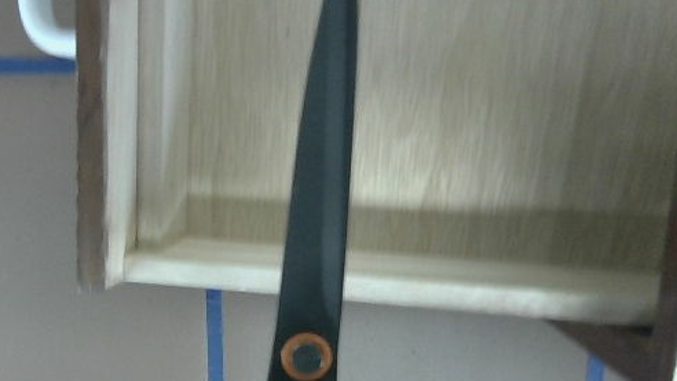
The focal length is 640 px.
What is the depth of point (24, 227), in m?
0.40
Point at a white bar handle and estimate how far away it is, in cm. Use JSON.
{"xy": [55, 40], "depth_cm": 23.7}
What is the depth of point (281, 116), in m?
0.30
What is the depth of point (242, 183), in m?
0.31
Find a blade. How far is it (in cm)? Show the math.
Pixel: (313, 281)
Edges: (291, 197), (347, 201)
Apparent size = sqrt((347 - 291)^2 + (201 - 197)^2) = 56 px
True size ≈ 1.2 cm
Depth = focal length * true size / apparent size = 640 * 1.2 / 56 = 13.7 cm
